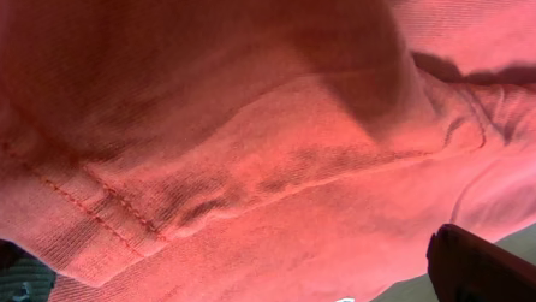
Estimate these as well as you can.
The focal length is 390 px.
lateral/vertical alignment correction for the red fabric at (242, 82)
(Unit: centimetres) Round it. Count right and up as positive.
+0, +4
